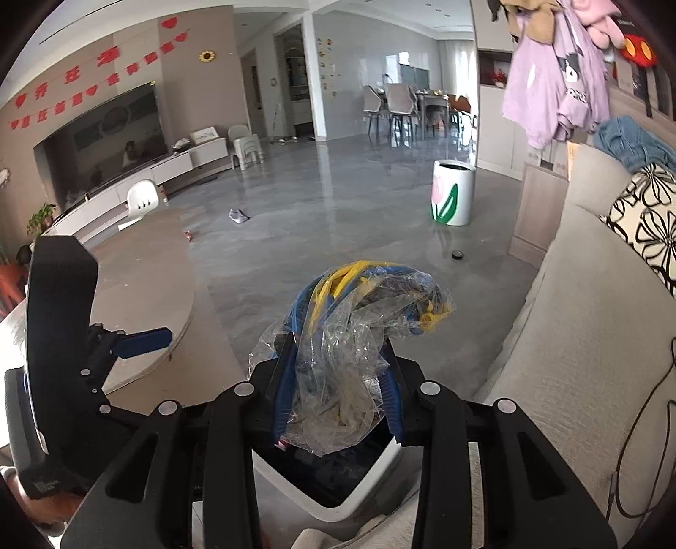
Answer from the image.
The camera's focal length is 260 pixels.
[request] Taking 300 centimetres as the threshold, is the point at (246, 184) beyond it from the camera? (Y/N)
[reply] N.
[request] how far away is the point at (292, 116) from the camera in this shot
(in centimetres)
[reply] The point at (292, 116) lies at roughly 385.4 centimetres from the camera.
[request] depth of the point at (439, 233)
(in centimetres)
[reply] Measured from the camera, the point at (439, 233) is 112.3 centimetres away.
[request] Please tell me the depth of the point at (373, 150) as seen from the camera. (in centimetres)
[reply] Relative to the camera, the point at (373, 150) sits at a depth of 269.0 centimetres.
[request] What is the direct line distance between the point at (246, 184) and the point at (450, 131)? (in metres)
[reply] distance from the point at (246, 184) to the point at (450, 131) is roughly 3.509 metres
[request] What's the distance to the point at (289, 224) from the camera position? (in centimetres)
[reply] The point at (289, 224) sits 133.8 centimetres from the camera.
